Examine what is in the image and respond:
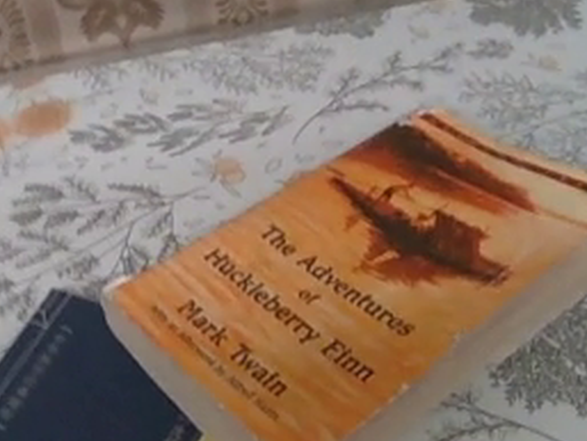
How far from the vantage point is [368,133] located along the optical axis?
17.00 inches

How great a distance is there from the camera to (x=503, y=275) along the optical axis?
1.088 feet

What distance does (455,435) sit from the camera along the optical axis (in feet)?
1.060

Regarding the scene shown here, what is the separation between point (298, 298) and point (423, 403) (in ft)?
0.185

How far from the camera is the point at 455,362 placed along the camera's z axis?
1.026 ft

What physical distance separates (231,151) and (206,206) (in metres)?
0.037

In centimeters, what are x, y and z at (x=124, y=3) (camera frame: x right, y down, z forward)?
(-9.6, -12.3, 49.6)

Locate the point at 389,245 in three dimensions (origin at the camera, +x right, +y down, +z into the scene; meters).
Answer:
(0.035, 0.009, 0.349)

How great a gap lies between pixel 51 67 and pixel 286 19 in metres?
0.138

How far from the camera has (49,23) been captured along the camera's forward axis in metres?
0.491

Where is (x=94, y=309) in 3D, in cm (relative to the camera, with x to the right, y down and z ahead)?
(-7.9, 3.5, 34.9)

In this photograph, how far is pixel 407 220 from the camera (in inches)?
14.16

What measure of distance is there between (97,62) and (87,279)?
167mm

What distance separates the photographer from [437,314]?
319 millimetres

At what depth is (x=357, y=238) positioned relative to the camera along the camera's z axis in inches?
13.89

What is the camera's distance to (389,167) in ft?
1.260
